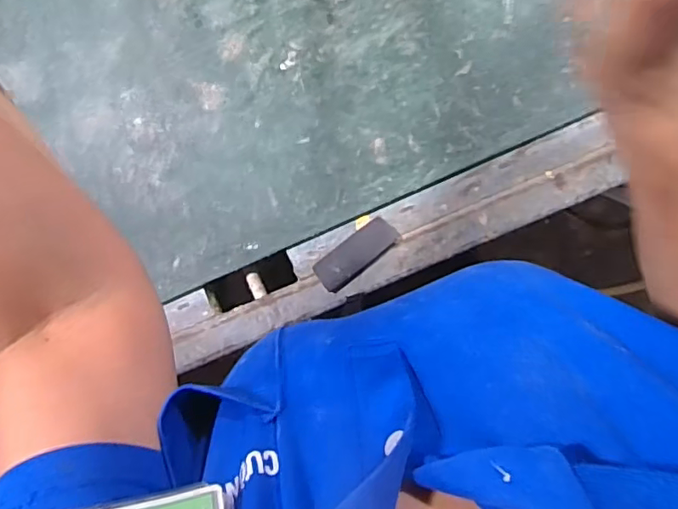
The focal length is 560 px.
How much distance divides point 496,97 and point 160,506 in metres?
0.546

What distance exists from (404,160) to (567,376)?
1.396 feet

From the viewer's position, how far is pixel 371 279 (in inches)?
25.64

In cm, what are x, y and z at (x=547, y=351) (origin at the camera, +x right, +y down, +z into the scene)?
(9.6, 4.5, 25.8)

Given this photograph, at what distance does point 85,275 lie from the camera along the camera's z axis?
0.278 meters

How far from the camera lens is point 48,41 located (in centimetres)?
68.0

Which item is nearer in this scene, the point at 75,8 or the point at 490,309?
the point at 490,309

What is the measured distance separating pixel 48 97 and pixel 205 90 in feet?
0.629

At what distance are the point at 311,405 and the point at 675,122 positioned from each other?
0.765ft

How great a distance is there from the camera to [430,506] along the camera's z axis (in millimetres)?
218

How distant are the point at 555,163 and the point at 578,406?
44.3 cm

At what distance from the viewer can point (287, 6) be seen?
64.9 centimetres

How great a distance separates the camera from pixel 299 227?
0.656 meters

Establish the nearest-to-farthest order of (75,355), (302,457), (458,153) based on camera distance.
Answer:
1. (302,457)
2. (75,355)
3. (458,153)

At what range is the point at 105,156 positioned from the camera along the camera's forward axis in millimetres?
678

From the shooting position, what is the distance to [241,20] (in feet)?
2.151

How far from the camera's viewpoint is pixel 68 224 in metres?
0.271

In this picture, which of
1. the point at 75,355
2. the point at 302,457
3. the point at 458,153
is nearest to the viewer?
the point at 302,457

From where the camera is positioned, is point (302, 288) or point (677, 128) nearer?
point (677, 128)

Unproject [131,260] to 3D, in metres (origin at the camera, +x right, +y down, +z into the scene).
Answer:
(-0.109, 0.003, 0.299)

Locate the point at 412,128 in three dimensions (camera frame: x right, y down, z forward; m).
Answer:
(0.083, -0.143, 0.640)

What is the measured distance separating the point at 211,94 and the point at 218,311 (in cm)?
25.6

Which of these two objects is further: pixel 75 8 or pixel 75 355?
pixel 75 8
